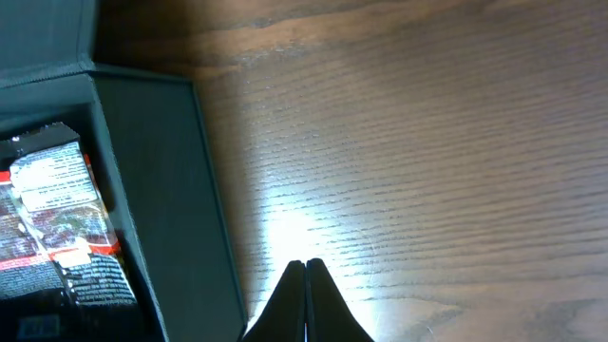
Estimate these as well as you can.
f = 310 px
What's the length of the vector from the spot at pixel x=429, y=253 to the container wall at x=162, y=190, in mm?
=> About 163 mm
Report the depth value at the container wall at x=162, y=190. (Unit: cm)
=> About 15.1 cm
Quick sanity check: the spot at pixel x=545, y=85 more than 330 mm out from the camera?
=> No
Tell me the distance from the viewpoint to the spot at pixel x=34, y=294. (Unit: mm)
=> About 234 mm
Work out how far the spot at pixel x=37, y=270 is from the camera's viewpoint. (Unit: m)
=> About 0.224 m
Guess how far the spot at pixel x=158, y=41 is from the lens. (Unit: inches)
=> About 7.4 in
